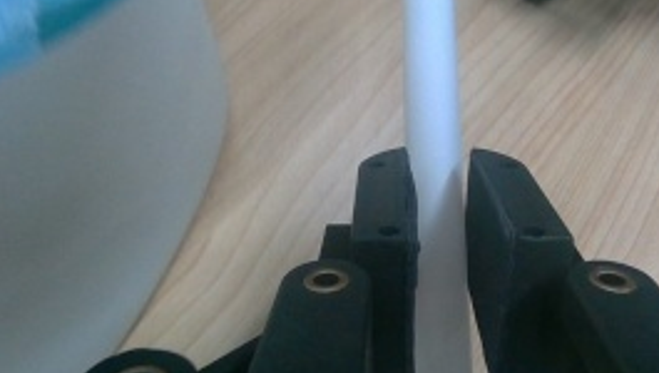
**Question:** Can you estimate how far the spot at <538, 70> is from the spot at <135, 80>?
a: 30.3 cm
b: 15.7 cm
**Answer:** b

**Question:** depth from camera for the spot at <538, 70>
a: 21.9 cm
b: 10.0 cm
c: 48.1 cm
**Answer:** a

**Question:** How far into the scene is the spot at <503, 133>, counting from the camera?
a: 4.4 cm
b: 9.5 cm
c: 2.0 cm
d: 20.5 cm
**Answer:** d

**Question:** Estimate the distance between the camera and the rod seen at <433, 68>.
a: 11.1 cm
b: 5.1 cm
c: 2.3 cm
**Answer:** a

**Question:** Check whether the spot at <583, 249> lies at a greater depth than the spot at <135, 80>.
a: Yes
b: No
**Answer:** a

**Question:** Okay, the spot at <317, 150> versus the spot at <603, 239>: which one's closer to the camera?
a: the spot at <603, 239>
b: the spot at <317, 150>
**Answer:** a

